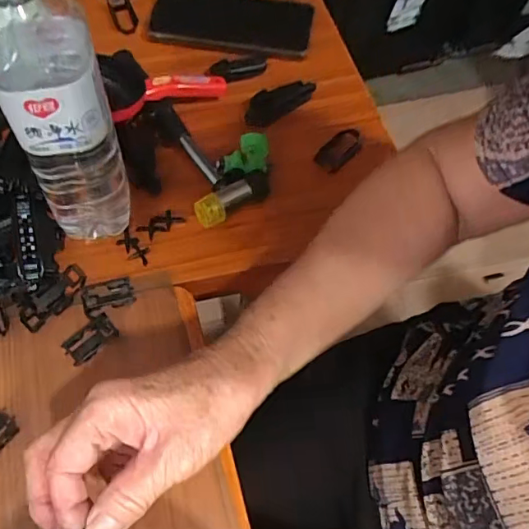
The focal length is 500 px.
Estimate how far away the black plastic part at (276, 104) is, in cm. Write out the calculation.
Endpoints: (246, 123), (313, 82)
Real size: about 7.4 cm
Size in the image = sqrt((313 - 246)^2 + (123 - 82)^2) = 79 px
Distance = focal length * real size / size in the image = 500 * 7.4 / 79 = 46.8 cm
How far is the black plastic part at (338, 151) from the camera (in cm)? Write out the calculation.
Endpoints: (320, 168), (359, 132)
Real size: about 4.7 cm
Size in the image = sqrt((359 - 320)^2 + (168 - 132)^2) = 53 px
Distance = focal length * real size / size in the image = 500 * 4.7 / 53 = 44.3 cm
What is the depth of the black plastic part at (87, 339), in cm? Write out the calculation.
Endpoints: (66, 355), (110, 318)
Real size: about 4.3 cm
Size in the image = sqrt((110 - 66)^2 + (355 - 318)^2) = 57 px
Distance = focal length * real size / size in the image = 500 * 4.3 / 57 = 37.7 cm
